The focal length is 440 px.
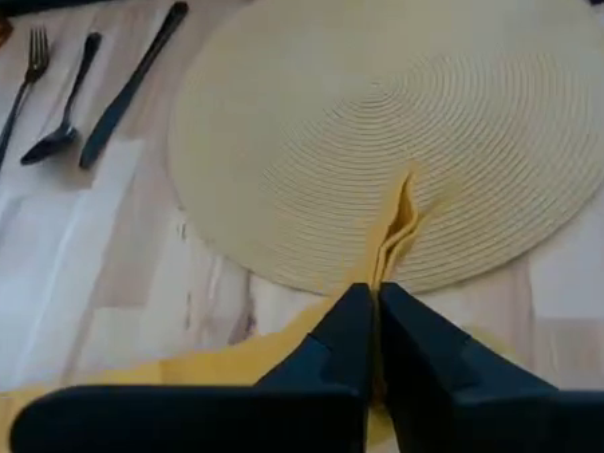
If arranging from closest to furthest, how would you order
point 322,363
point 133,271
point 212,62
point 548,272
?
point 322,363, point 548,272, point 133,271, point 212,62

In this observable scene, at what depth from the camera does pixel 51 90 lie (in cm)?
50.8

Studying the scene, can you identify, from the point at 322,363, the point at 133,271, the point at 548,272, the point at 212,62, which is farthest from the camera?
the point at 212,62

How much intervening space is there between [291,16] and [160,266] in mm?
299

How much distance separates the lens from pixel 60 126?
18.23 inches

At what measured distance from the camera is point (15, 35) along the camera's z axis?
23.19 inches

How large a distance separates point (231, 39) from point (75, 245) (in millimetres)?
265

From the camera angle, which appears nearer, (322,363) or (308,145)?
(322,363)

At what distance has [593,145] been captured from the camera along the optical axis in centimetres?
30.8

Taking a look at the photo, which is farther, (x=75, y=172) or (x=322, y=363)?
(x=75, y=172)

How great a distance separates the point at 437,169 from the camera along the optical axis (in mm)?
330

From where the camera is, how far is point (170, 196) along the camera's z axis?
0.39 m

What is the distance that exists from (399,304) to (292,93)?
350 millimetres

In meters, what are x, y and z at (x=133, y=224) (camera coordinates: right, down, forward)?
(-0.144, -0.002, 0.380)

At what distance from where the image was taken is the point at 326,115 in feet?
1.27

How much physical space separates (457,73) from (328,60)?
0.12 m

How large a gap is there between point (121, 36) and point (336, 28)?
26.6 cm

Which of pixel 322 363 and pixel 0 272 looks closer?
pixel 322 363

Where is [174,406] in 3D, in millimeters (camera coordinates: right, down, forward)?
(-10, 14, 35)

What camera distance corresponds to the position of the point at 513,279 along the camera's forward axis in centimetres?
28.0

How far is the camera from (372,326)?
8.5 cm

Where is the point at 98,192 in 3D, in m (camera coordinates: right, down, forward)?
(-0.187, -0.031, 0.410)

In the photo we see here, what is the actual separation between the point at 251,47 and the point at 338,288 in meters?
0.29
